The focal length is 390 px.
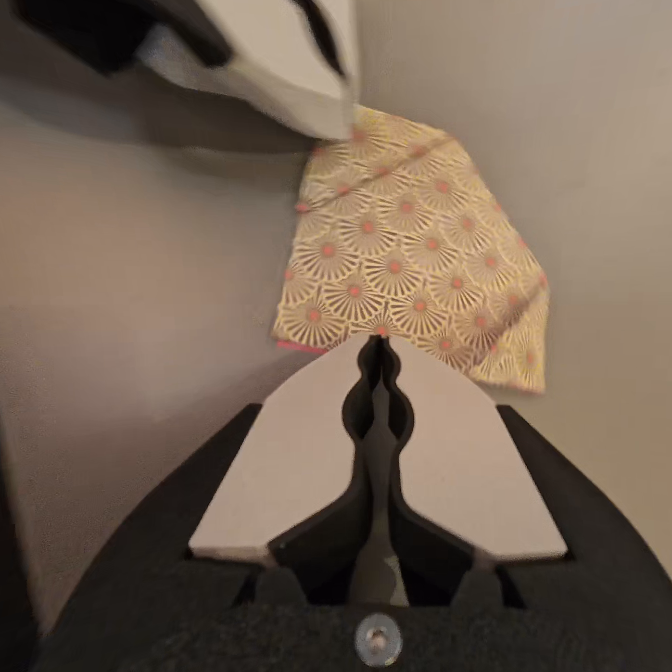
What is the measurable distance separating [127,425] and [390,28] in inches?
7.39

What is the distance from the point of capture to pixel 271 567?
0.198ft

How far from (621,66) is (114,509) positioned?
28.3 centimetres

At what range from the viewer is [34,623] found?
12.0 centimetres

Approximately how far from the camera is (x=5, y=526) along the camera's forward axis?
0.409 feet

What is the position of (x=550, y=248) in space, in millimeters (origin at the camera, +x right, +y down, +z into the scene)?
(94, -36, 160)

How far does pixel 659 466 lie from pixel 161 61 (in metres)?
0.235

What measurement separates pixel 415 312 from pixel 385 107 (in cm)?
8.6

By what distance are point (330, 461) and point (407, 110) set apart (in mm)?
152

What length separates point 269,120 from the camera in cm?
16.1

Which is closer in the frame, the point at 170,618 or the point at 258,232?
the point at 170,618

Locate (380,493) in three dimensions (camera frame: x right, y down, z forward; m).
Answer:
(0.017, 0.058, 0.134)

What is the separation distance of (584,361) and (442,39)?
152 mm

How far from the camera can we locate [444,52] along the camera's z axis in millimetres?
175

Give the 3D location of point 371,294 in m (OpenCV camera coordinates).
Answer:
(0.015, -0.015, 0.150)

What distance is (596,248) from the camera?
162mm

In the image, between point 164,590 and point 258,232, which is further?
point 258,232

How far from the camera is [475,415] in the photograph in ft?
0.284

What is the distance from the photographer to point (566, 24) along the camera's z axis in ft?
0.607

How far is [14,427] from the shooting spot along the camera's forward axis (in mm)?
131
